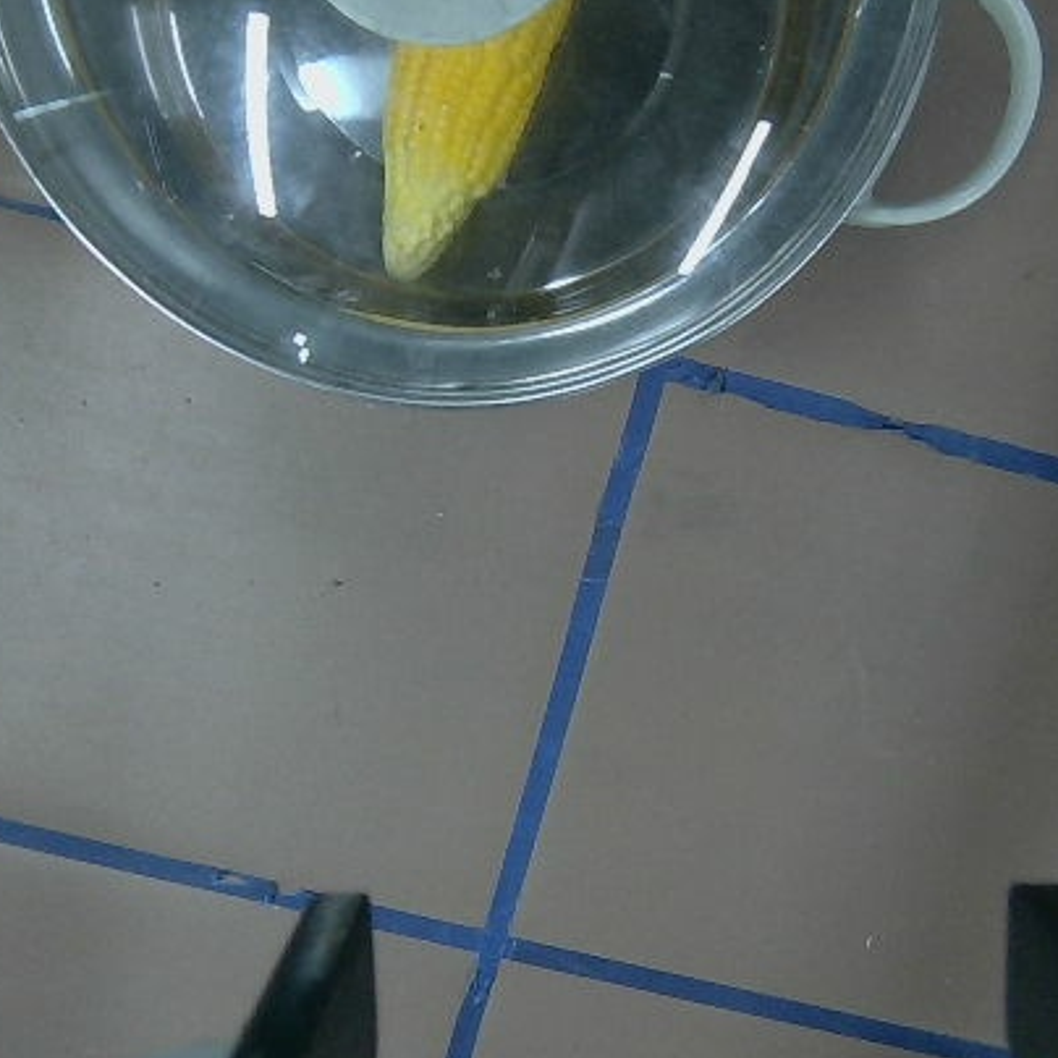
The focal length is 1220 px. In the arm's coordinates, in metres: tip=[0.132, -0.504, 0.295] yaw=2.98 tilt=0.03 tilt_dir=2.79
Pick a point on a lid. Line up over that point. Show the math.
Lid: at (527, 210)
Where the gripper would land: (605, 554)
Gap right in the picture: about -0.024 m
Gap up in the picture: about 0.122 m
Picture right, in the arm's axes = (cos(yaw), sin(yaw)) = (cos(2.98), sin(2.98)) = (-0.987, 0.161)
Picture up, in the arm's axes = (-sin(yaw), cos(yaw)) = (-0.161, -0.987)
Move = gap right * picture right + gap up * picture up = -0.024 * (-0.987, 0.161) + 0.122 * (-0.161, -0.987) = (0.004, -0.124) m
New position = tip + move = (0.132, -0.504) + (0.004, -0.124) = (0.136, -0.628) m
Length of the move = sqrt(0.004^2 + (-0.124)^2) = 0.124 m
Already lined up (within 0.02 m)? 0.124 >= 0.02, so no
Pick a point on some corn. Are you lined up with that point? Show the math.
Corn: at (459, 100)
Where the gripper would land: (605, 554)
Gap right in the picture: about -0.040 m
Gap up in the picture: about 0.145 m
Picture right, in the arm's axes = (cos(yaw), sin(yaw)) = (cos(2.98), sin(2.98)) = (-0.987, 0.161)
Picture up, in the arm's axes = (-sin(yaw), cos(yaw)) = (-0.161, -0.987)
Move = gap right * picture right + gap up * picture up = -0.040 * (-0.987, 0.161) + 0.145 * (-0.161, -0.987) = (0.016, -0.150) m
New position = tip + move = (0.132, -0.504) + (0.016, -0.150) = (0.148, -0.654) m
Length of the move = sqrt(0.016^2 + (-0.150)^2) = 0.151 m
Lined up (within 0.02 m)? 0.151 >= 0.02, so no
